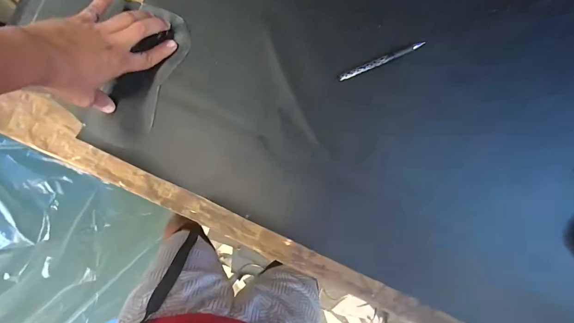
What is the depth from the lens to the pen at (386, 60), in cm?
42.8
